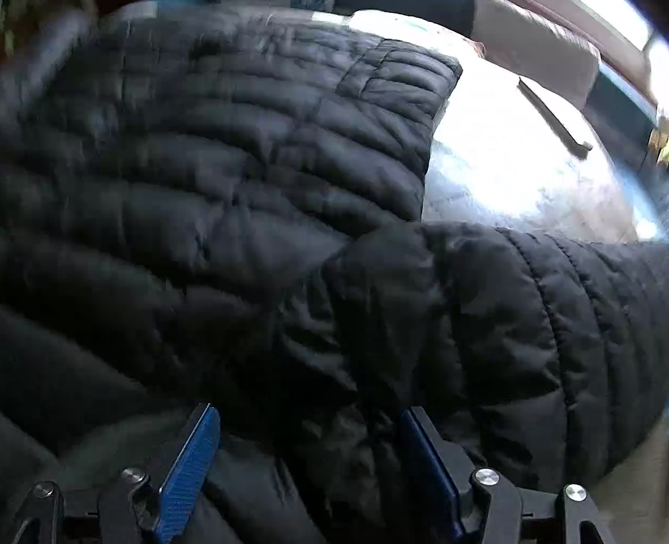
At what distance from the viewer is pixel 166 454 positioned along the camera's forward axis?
70 mm

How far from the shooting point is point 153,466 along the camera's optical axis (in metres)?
0.064

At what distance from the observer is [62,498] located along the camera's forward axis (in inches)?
1.73

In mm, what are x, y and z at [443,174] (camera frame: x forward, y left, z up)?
(260, -92, 84)

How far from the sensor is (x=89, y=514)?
0.043 m

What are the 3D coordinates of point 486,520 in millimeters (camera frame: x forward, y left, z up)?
(49, -34, -50)

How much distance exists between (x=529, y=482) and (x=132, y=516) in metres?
0.124

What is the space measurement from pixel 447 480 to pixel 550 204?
0.999 feet

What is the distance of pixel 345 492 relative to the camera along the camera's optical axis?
92 millimetres

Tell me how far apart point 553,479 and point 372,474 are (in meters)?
0.072

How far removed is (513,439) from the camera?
0.309 feet

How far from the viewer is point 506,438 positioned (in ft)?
0.314

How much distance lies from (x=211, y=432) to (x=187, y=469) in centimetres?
2.3

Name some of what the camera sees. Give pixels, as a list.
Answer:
- sleeve [548, 328]

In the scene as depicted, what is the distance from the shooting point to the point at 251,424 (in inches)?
4.48
